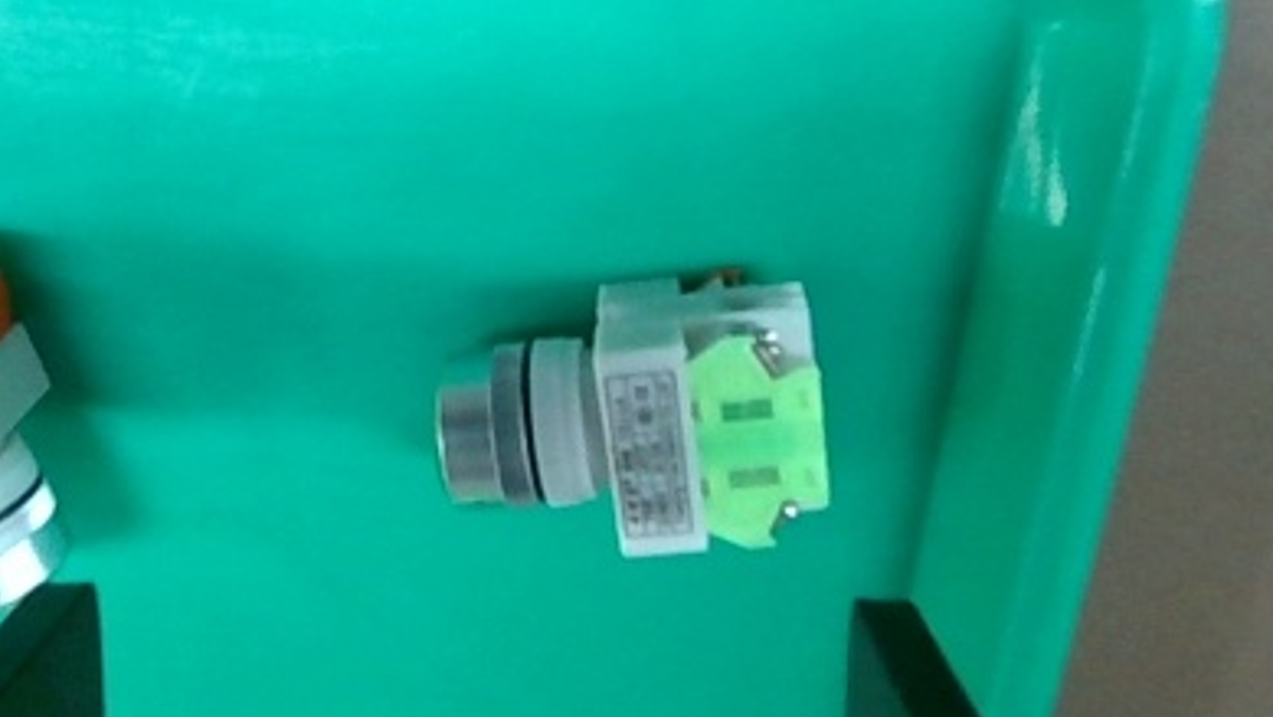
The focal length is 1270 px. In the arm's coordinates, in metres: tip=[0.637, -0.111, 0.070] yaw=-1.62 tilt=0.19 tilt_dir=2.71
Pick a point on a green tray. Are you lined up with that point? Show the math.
Green tray: at (309, 76)
Where the gripper would land: (512, 500)
Gap right in the image ≈ -0.036 m
Gap up in the image ≈ 0.065 m
Image right, in the arm's axes = (cos(yaw), sin(yaw)) = (cos(-1.62), sin(-1.62)) = (-0.049, -0.999)
Image up, in the arm's axes = (-sin(yaw), cos(yaw)) = (0.999, -0.049)
Move = gap right × image right + gap up × image up = -0.036 × (-0.049, -0.999) + 0.065 × (0.999, -0.049) = (0.067, 0.033) m
Target = tip + move = (0.637, -0.111) + (0.067, 0.033) = (0.704, -0.078) m
Distance to move = √(0.067² + 0.033²) = 0.075 m
Lined up (within 0.02 m)? 0.075 ≥ 0.02, so no
